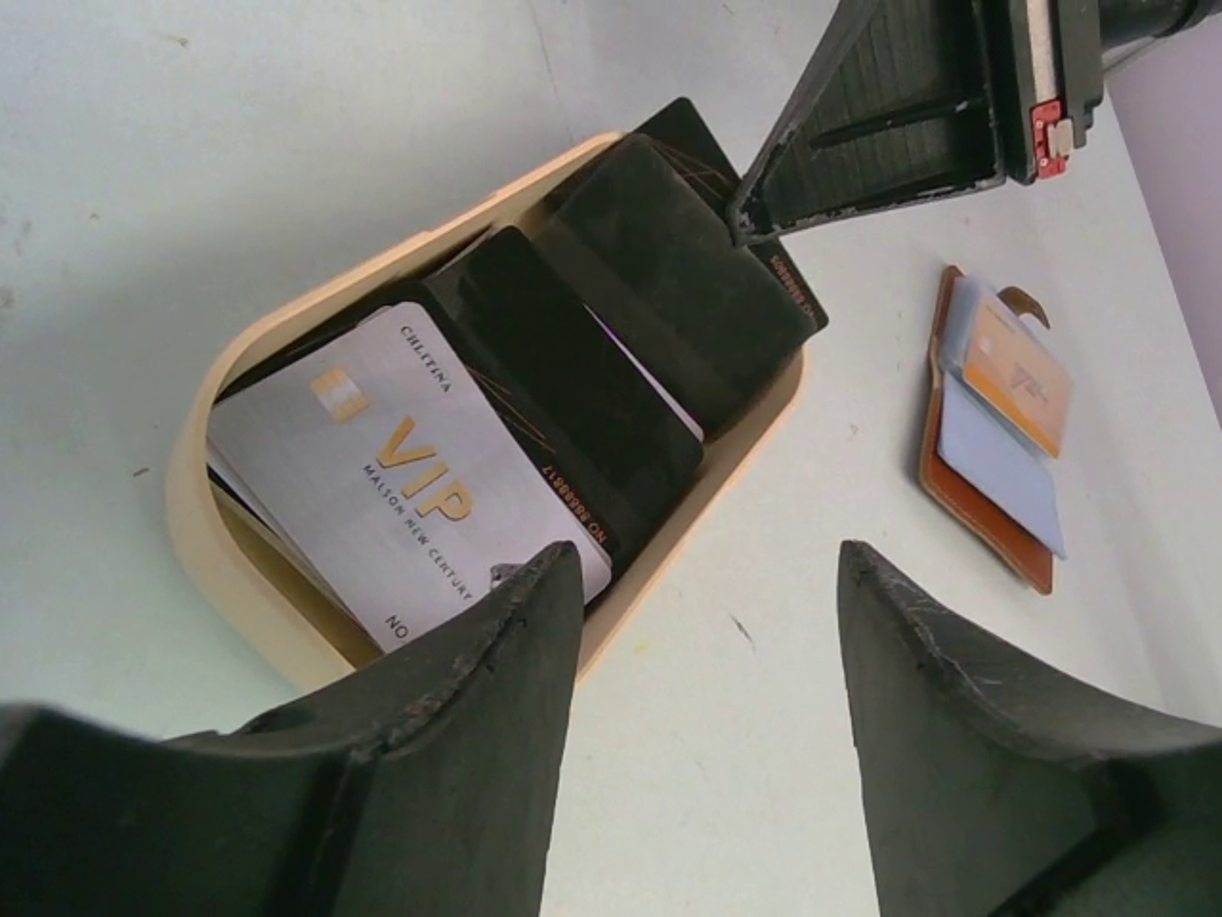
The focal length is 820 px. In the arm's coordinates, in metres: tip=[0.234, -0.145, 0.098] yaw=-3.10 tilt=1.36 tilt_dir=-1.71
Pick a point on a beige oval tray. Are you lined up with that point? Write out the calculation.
Beige oval tray: at (270, 602)
Spot straight below the gripper: (473, 641)
Offset right in the image ≈ -0.059 m
Offset up in the image ≈ -0.007 m, ignoring height (the point only appears above the landing spot because of the viewpoint)
Image right, in the arm's axes = (cos(yaw), sin(yaw)) = (cos(-3.10), sin(-3.10)) = (-0.999, -0.042)
Image up, in the arm's axes = (-sin(yaw), cos(yaw)) = (0.042, -0.999)
Move = offset right × image right + offset up × image up = -0.059 × (-0.999, -0.042) + (-0.007) × (0.042, -0.999) = (0.059, 0.009) m
Goal = tip + move = (0.234, -0.145) + (0.059, 0.009) = (0.293, -0.136) m
Distance to move = √(0.059² + 0.009²) = 0.060 m
Lined up (within 0.02 m)? 0.060 ≥ 0.02, so no
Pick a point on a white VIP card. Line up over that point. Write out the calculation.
White VIP card: at (377, 463)
Spot straight below the gripper: (473, 641)
Offset right in the image ≈ -0.041 m
Offset up in the image ≈ 0.032 m
Image right, in the arm's axes = (cos(yaw), sin(yaw)) = (cos(-3.10), sin(-3.10)) = (-0.999, -0.042)
Image up, in the arm's axes = (-sin(yaw), cos(yaw)) = (0.042, -0.999)
Move = offset right × image right + offset up × image up = -0.041 × (-0.999, -0.042) + 0.032 × (0.042, -0.999) = (0.042, -0.030) m
Goal = tip + move = (0.234, -0.145) + (0.042, -0.030) = (0.276, -0.175) m
Distance to move = √(0.042² + (-0.030)²) = 0.052 m
Lined up before the move (within 0.02 m)? 0.052 ≥ 0.02, so no
